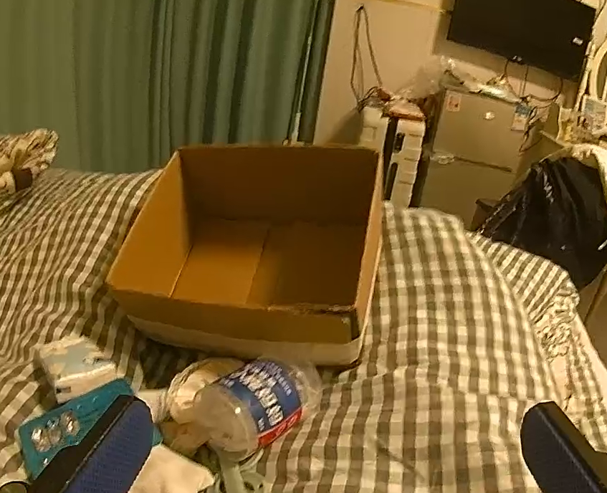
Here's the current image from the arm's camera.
What's the camera depth reading for the blue label at column 260, row 402?
(1) 0.53 m (2) 0.29 m
Answer: (2)
How far does the surface at column 49, row 176 lie from the point of view of this shot?
(1) 1.46 m (2) 0.18 m (3) 0.73 m (4) 0.36 m
Answer: (3)
Estimate how far from the lens the surface at column 193, row 249 is.
(1) 0.50 m (2) 0.80 m
Answer: (1)
